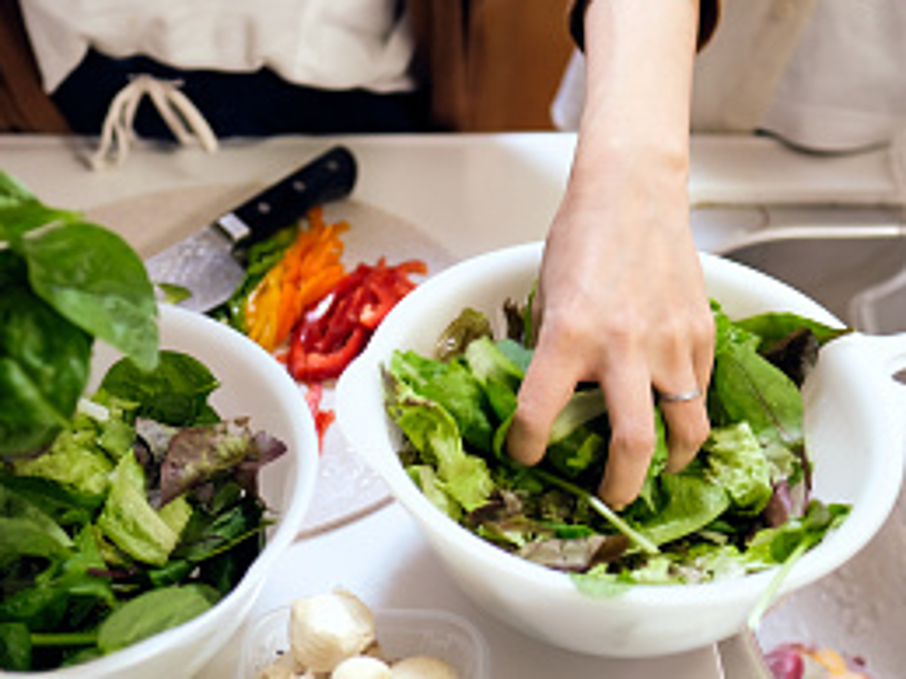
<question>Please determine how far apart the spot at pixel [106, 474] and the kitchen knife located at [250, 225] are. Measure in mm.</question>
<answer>approximately 252 mm</answer>
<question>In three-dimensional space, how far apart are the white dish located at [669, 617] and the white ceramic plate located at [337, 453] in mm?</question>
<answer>approximately 218 mm</answer>
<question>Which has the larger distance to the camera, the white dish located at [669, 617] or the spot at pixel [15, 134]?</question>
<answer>the spot at pixel [15, 134]</answer>
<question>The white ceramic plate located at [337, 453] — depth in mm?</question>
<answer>approximately 759 mm</answer>
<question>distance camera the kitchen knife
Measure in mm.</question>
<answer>approximately 865 mm</answer>
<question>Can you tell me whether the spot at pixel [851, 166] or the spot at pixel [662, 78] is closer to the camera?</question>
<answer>the spot at pixel [662, 78]</answer>
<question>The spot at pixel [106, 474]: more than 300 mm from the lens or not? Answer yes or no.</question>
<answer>yes</answer>
